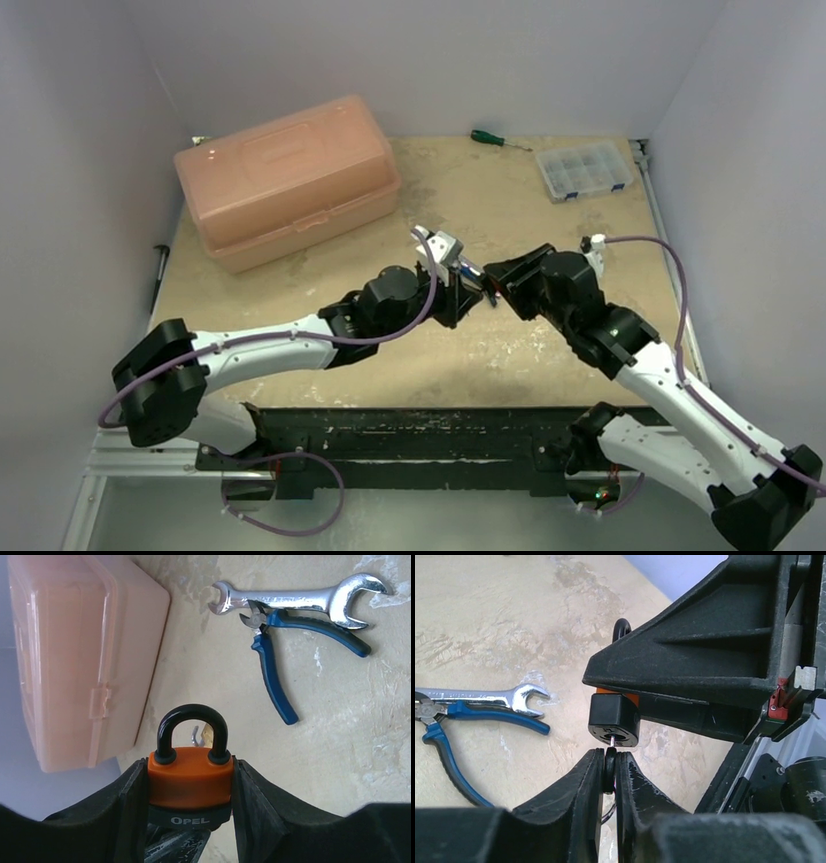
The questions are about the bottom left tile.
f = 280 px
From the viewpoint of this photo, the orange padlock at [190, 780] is 13 centimeters away.
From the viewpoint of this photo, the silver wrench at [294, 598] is 30 centimeters away.
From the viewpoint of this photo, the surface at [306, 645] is 30 centimeters away.
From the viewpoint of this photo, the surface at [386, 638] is 25 centimeters away.
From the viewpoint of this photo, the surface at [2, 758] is 69 centimeters away.
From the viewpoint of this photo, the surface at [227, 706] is 41 centimeters away.
